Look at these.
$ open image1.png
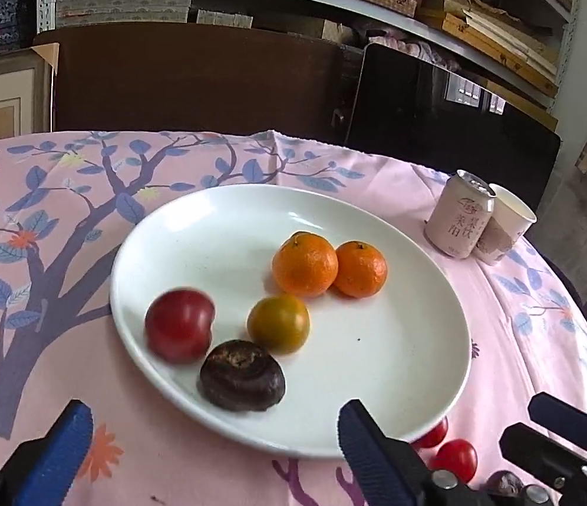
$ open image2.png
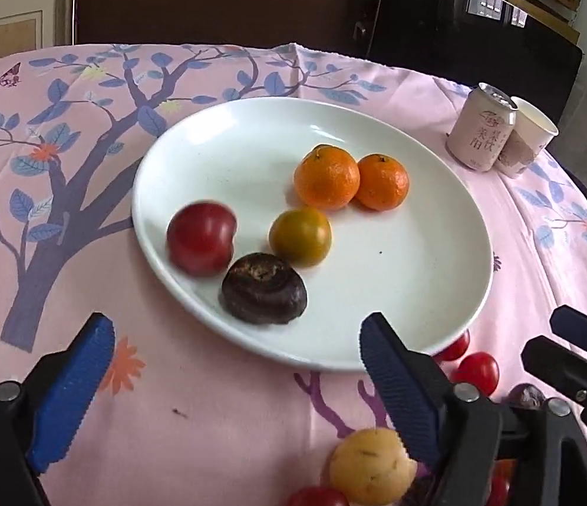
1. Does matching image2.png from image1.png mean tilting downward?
yes
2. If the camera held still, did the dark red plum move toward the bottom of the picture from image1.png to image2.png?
no
